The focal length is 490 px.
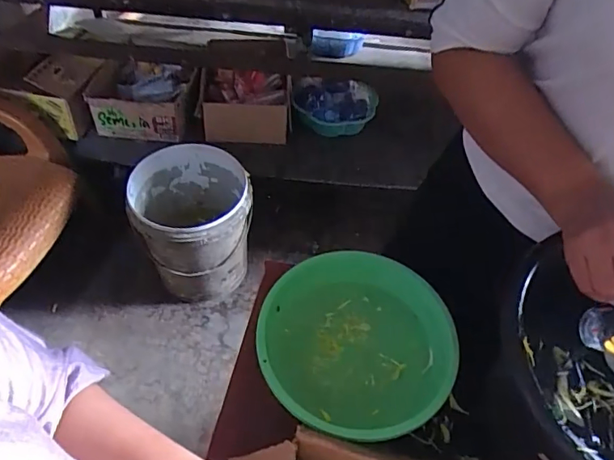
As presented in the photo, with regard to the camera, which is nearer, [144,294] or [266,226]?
[144,294]

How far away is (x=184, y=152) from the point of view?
1361mm

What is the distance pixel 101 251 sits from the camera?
1443mm

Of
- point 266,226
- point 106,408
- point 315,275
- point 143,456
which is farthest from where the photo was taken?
point 266,226

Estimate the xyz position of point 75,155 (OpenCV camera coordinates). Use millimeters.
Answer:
(-660, -212, 1405)

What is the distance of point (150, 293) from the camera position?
1.440 m

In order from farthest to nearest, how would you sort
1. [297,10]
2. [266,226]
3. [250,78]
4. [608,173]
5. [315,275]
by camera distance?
[266,226], [250,78], [297,10], [315,275], [608,173]

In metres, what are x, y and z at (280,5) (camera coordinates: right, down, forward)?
(-0.057, -0.481, 1.056)

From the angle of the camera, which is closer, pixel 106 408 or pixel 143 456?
pixel 143 456

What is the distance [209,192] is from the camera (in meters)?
1.412

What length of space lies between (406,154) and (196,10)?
2.443 feet

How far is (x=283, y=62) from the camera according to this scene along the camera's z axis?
1.274 m

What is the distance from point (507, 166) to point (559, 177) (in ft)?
0.222

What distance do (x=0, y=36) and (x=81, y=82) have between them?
0.198m

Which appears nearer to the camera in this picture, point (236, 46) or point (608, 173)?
point (608, 173)

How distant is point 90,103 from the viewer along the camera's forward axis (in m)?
1.324

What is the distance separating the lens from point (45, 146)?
4.258 feet

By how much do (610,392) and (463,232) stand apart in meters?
0.955

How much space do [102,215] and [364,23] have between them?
0.917 m

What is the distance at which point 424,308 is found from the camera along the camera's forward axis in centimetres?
62.6

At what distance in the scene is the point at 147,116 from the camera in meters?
1.345

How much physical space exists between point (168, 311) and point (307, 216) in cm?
50.9

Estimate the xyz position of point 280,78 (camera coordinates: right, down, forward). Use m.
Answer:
(-0.070, -0.400, 1.298)
